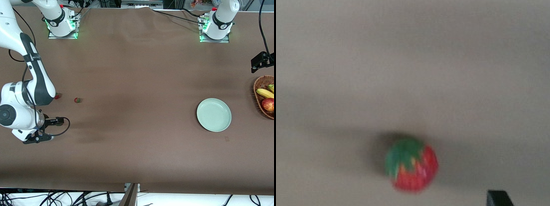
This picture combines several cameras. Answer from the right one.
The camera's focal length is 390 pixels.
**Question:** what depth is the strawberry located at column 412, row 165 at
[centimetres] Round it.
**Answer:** The strawberry located at column 412, row 165 appears at a camera distance of 22 centimetres.

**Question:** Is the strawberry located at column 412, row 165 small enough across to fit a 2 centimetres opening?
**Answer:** nope

